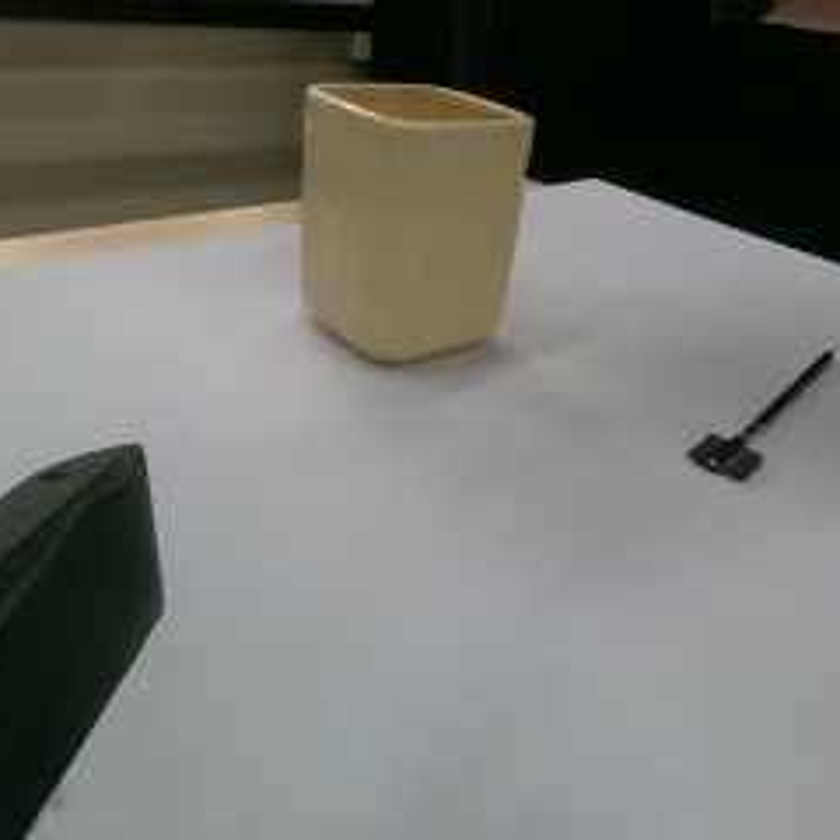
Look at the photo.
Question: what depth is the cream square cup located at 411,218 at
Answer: The camera is 31.2 cm from the cream square cup located at 411,218.

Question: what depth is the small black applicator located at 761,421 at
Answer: The camera is 34.7 cm from the small black applicator located at 761,421.

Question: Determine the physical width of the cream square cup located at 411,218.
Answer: The cream square cup located at 411,218: about 9.8 cm.

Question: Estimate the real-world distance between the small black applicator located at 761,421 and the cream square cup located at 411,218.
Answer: I'd say 18.2 cm.

